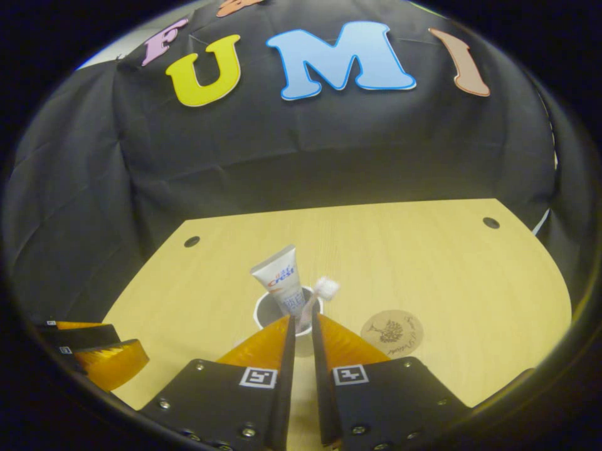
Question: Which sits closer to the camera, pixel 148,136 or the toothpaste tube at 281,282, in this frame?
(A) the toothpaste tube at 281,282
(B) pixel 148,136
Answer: A

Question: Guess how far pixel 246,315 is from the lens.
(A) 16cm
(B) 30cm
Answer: B

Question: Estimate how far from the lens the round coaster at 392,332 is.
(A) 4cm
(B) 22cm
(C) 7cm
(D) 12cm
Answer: B

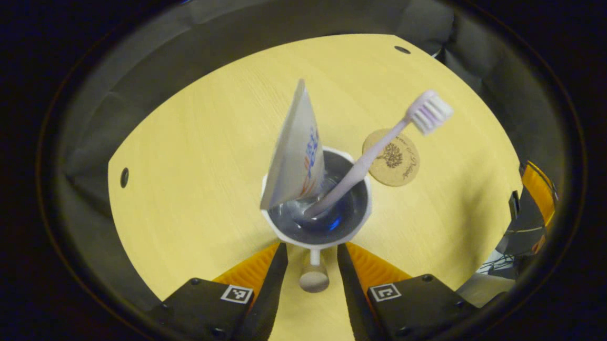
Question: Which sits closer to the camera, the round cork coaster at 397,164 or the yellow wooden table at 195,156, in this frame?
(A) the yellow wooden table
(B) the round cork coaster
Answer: B

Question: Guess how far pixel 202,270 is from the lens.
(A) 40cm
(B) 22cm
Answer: B

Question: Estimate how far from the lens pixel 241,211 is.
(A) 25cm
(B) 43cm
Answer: A

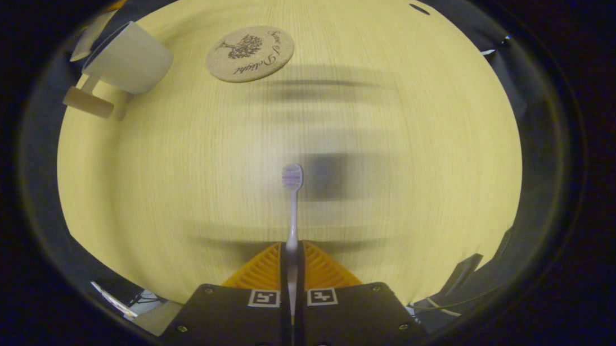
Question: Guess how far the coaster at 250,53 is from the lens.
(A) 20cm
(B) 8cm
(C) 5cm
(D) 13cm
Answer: D

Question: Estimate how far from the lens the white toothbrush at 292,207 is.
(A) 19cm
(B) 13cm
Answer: B

